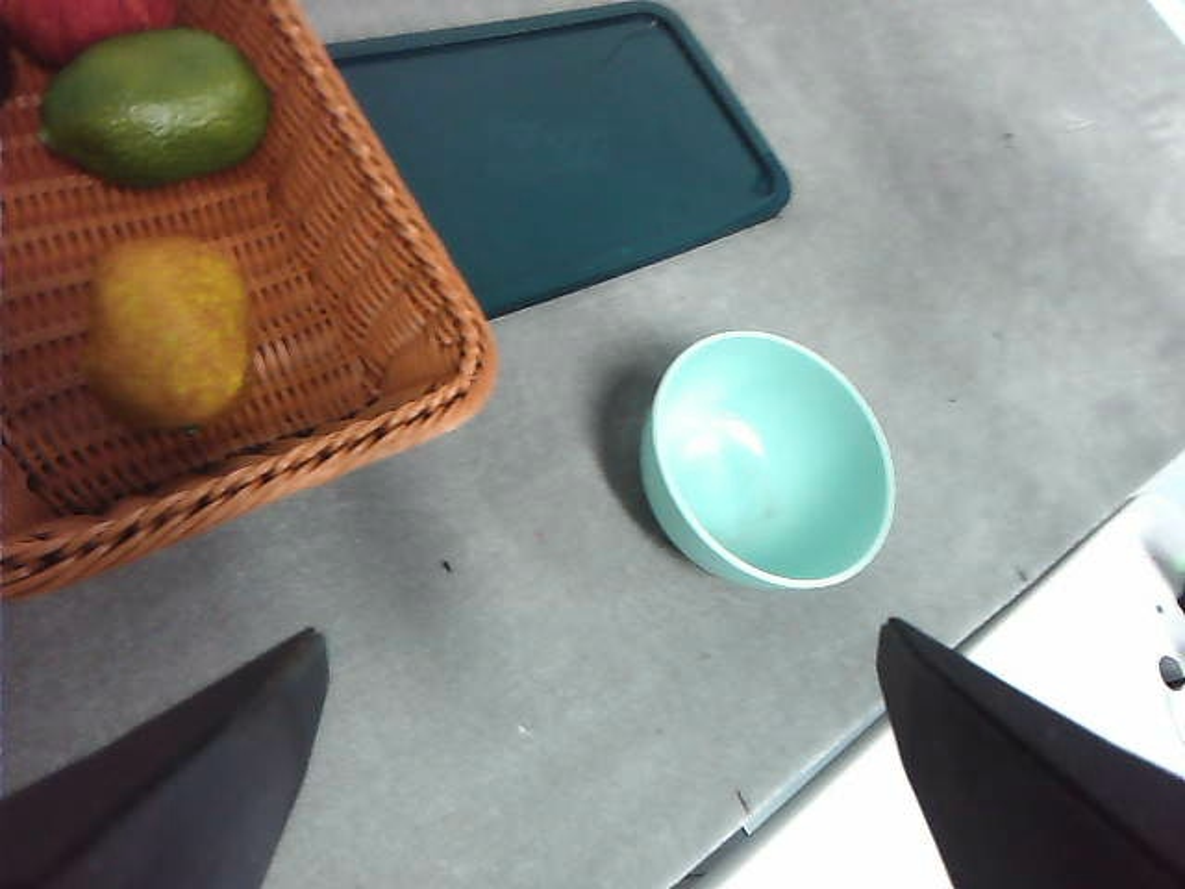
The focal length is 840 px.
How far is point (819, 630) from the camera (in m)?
0.405
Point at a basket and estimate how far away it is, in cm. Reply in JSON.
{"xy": [354, 278], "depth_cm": 35.0}
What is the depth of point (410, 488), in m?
0.354
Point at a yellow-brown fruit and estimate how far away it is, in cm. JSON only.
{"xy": [169, 334], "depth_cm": 28.5}
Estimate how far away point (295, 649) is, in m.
0.113
